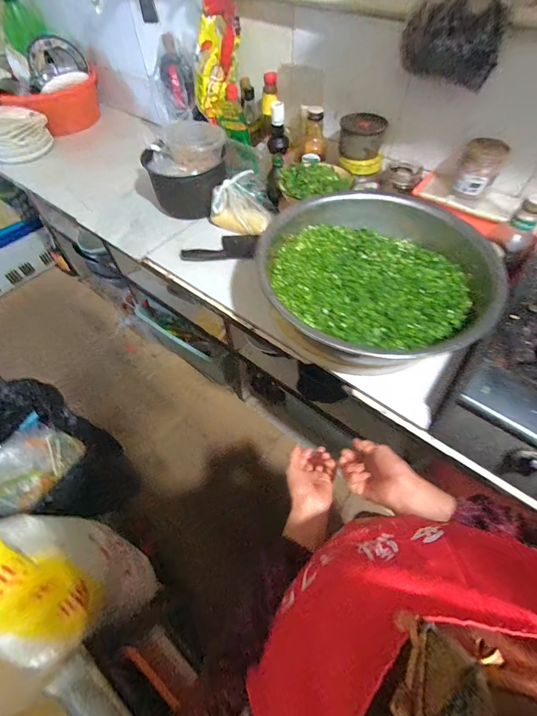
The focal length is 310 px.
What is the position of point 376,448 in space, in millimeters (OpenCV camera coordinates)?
(164, 138, 471)

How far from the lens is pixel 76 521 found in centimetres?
72.3

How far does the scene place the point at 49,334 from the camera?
5.375 ft

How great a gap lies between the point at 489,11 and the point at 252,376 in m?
1.13

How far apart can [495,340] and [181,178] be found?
83.0 centimetres

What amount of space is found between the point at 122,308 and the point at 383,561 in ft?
5.65

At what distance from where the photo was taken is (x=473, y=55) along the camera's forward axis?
0.61m

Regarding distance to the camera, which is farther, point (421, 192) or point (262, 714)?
point (421, 192)

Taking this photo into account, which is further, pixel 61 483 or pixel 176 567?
pixel 176 567

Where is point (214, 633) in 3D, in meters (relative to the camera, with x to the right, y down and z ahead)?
(-0.187, 0.953, 1.070)

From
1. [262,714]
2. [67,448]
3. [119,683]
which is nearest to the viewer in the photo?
[262,714]

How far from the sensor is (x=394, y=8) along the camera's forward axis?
2.104 ft

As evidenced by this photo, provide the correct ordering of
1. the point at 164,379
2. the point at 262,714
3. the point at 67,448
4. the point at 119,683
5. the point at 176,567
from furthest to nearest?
the point at 164,379 → the point at 176,567 → the point at 67,448 → the point at 119,683 → the point at 262,714

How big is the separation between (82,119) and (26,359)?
109.9cm

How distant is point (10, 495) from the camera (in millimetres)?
881

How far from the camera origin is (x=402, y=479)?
1.337 ft

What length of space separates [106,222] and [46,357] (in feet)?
3.23

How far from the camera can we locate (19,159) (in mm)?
1059

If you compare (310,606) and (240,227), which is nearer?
(310,606)

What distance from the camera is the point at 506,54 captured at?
0.55 m

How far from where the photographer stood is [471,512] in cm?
36.0

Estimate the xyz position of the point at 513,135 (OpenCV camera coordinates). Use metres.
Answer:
(0.470, -0.428, 0.593)

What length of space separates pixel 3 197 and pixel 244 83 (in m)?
1.32
